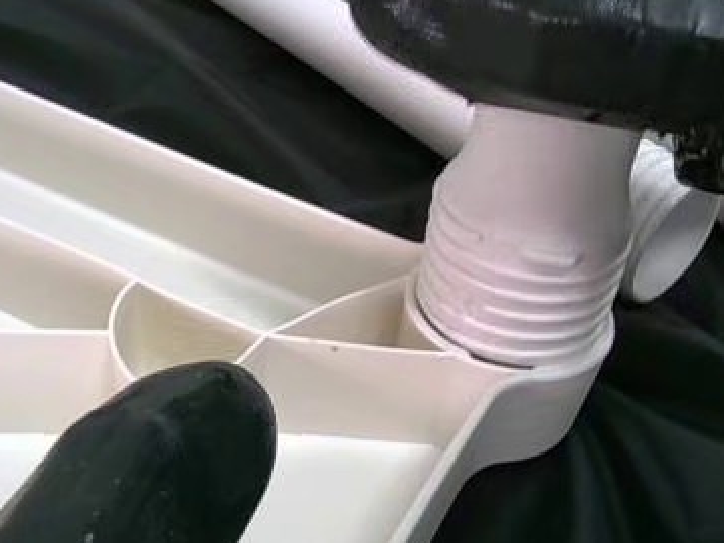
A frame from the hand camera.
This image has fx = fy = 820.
The actual distance between the spot at (706,405) and the spot at (210,473) is close to 19cm.
Compared with the spot at (473,381), the spot at (306,280) is farther from the lens by 5cm.
The spot at (660,381) lies at a distance from the spot at (306,280) of about 11cm.
By my estimate, the spot at (479,182) is 19cm from the camera.
The spot at (660,381) has a depth from the camera of 23cm.
